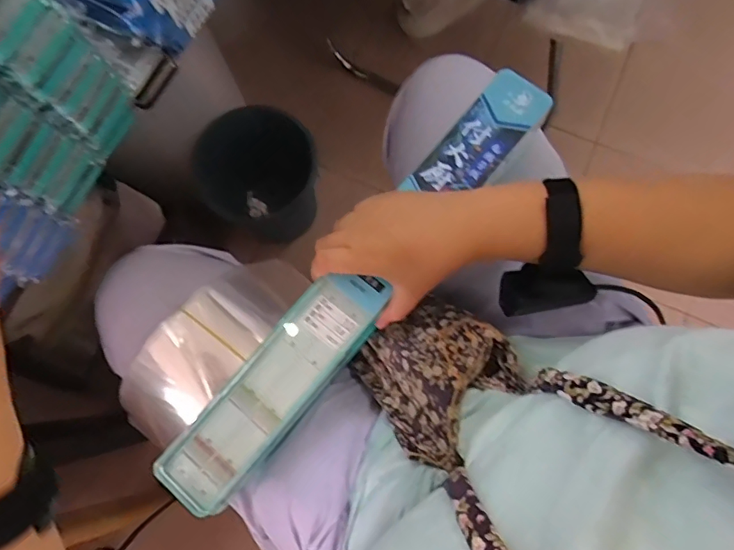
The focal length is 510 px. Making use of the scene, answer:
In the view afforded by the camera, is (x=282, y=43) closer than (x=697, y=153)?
Yes

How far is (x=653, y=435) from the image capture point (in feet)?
0.683

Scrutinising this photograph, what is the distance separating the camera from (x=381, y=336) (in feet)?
1.448

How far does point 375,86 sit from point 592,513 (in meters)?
1.070

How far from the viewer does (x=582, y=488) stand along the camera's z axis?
0.211 m

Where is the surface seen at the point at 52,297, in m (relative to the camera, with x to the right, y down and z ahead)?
(-0.550, 0.040, 0.882)

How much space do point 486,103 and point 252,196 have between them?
2.428 ft

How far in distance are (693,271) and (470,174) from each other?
17.8 cm

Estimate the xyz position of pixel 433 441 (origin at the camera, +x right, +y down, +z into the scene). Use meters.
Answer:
(0.048, 0.121, 0.368)

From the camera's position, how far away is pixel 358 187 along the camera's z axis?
1119 mm

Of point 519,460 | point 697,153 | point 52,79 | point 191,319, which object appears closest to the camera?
point 519,460

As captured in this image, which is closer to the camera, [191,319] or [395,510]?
[395,510]

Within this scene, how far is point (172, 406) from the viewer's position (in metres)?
0.459

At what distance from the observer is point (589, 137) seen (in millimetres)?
1049

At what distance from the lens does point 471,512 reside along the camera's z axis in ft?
0.776

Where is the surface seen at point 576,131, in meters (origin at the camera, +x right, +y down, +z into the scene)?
(0.437, -0.300, 1.055)

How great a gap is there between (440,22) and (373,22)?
0.512 feet

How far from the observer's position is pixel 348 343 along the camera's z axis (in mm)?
413

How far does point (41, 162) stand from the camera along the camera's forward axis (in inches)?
14.88

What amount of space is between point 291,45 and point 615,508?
3.767 feet

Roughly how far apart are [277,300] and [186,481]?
21.8 cm

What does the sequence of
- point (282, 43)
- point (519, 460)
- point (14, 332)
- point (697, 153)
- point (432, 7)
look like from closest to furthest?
point (519, 460) < point (14, 332) < point (432, 7) < point (282, 43) < point (697, 153)

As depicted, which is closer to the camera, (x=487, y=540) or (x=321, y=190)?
(x=487, y=540)
